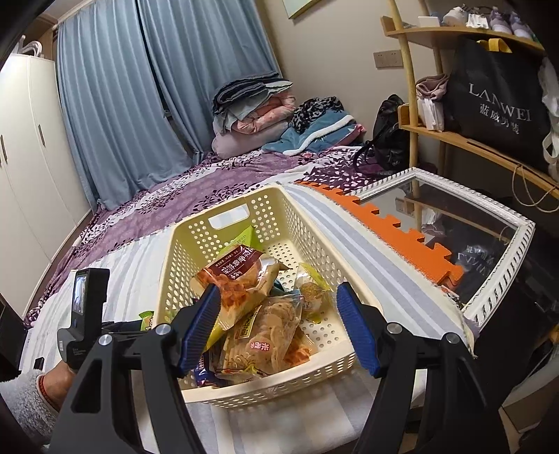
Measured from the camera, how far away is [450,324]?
0.170 metres

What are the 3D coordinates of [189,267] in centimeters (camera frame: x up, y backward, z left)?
(-5.8, -31.3, 14.0)

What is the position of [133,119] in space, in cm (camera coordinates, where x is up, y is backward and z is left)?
(83.5, -119.4, 109.5)

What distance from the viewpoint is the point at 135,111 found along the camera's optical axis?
3.788 feet

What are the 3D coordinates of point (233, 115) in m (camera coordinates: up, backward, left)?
(0.743, -1.230, 0.290)

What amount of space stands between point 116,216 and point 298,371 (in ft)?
5.082

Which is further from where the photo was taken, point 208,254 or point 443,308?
point 208,254

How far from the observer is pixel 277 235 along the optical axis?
1.281ft

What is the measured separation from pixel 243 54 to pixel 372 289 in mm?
1959

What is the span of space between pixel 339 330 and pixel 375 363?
7.11 inches

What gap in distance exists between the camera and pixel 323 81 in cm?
116.0

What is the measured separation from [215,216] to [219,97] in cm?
114.7

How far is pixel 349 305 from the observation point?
9.8 cm

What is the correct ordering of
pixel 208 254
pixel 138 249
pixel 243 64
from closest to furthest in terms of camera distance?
pixel 208 254, pixel 138 249, pixel 243 64

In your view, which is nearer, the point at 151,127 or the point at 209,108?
the point at 151,127

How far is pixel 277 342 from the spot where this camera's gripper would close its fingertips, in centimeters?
6.7

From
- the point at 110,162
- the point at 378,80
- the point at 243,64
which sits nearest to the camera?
the point at 378,80

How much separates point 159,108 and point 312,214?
1461 millimetres

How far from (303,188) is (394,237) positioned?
1.029 ft

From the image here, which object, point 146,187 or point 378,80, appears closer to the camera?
point 378,80

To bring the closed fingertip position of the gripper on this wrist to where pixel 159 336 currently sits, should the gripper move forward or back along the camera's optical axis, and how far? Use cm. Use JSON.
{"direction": "back", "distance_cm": 6.1}

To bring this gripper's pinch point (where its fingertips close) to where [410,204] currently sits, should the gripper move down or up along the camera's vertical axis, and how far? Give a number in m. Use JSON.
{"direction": "up", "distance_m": 0.093}

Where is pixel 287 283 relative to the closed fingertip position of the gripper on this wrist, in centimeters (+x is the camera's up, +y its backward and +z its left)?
(-4.1, -18.1, -1.1)

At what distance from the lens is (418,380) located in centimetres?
14.1

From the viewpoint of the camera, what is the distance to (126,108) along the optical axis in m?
1.116

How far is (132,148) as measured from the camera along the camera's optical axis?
1.286 metres

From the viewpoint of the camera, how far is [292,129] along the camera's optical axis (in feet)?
4.149
